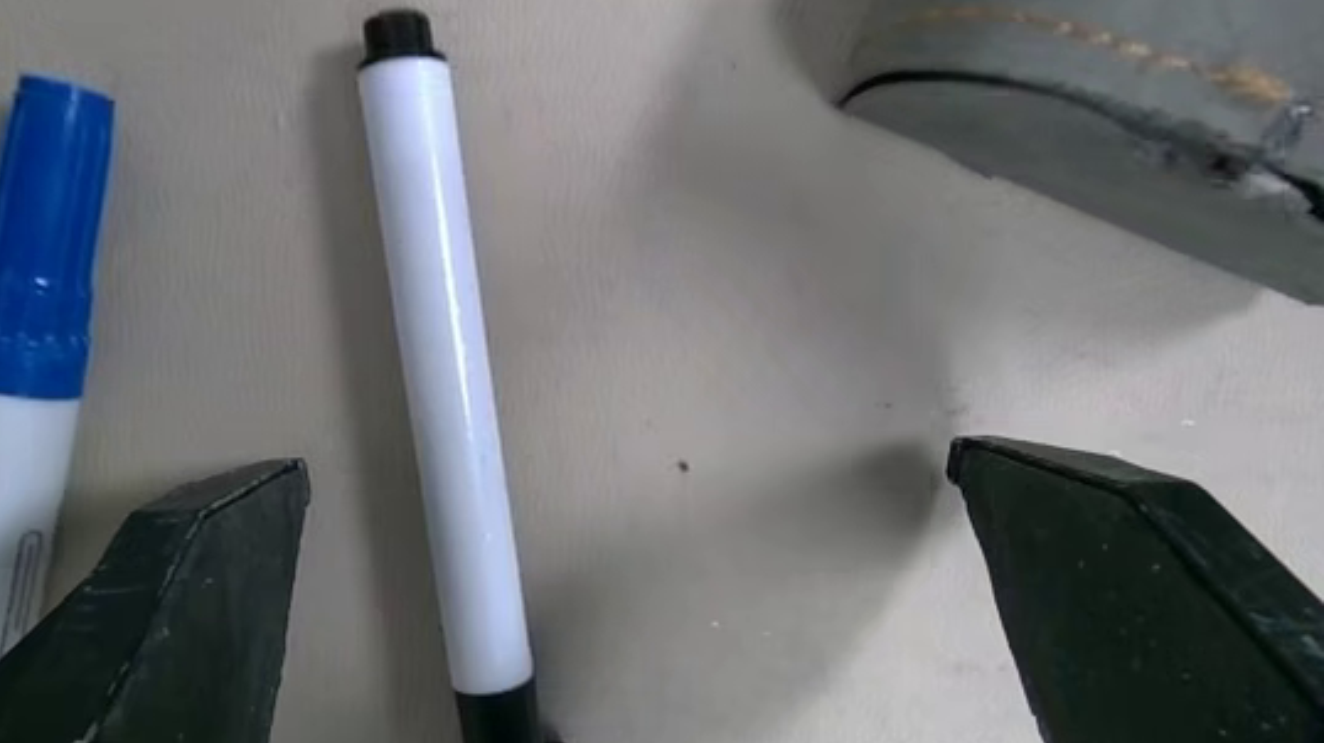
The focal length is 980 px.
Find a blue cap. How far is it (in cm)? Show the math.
Pixel: (20, 328)
Edge pixels: (9, 396), (71, 84)
Span in the image = √((71 − 9)² + (396 − 84)²) = 318 px
Real span ≈ 3.4 cm
Depth = focal length × real span ÷ span in the image = 980 × 3.4 ÷ 318 = 10.5 cm
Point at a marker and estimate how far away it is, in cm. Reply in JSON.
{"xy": [3, 426], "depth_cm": 10.2}
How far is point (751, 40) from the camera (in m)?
0.11
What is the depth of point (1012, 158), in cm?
9.9
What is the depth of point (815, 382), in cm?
10.9
